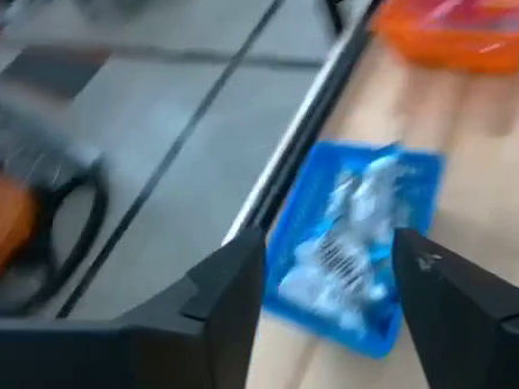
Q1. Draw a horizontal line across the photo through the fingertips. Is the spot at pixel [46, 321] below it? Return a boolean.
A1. true

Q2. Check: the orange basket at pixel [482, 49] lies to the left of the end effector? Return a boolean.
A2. false

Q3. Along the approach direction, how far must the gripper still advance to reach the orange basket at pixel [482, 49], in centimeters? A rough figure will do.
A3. around 28 centimeters

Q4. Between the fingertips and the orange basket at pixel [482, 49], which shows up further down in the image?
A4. the fingertips

